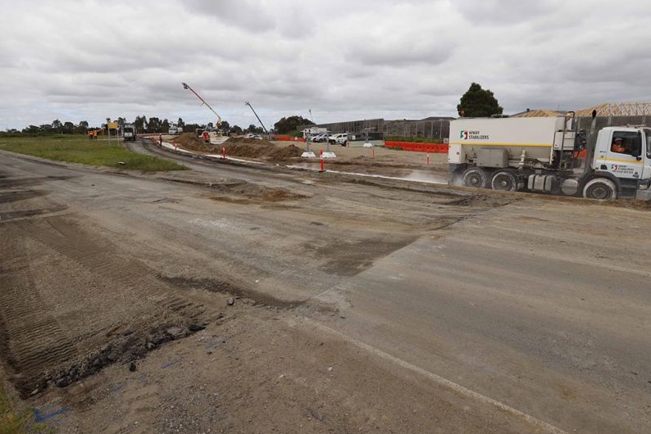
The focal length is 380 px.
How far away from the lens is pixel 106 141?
196 ft

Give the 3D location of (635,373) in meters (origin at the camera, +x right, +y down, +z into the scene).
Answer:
(3.01, 1.53, 3.62)

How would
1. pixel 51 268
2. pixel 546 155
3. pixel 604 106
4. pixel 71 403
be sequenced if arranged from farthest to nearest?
pixel 604 106 > pixel 546 155 > pixel 51 268 > pixel 71 403

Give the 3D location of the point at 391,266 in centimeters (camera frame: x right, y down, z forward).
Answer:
(117, 87, 667)

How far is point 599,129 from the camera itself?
12796 mm

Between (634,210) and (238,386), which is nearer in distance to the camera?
(238,386)

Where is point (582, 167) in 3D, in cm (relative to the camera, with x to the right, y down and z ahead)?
(928, -179, 1342)

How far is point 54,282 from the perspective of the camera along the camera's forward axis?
6.50 m

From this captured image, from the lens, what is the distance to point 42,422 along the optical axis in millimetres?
3341

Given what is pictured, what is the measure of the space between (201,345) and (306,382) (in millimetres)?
1426

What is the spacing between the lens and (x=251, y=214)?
11332mm

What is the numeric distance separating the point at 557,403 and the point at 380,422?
159 cm

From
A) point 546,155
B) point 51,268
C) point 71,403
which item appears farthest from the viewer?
point 546,155

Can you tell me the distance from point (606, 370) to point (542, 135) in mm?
12153

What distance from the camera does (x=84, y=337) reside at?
4704 mm

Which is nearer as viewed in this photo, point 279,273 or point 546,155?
point 279,273

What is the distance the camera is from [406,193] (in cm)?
1473

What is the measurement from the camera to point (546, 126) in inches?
534

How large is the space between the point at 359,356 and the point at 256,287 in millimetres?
2446

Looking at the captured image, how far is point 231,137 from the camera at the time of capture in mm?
49523

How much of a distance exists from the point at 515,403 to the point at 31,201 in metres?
15.9

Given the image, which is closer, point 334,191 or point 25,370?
point 25,370

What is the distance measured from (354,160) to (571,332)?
25.0 metres
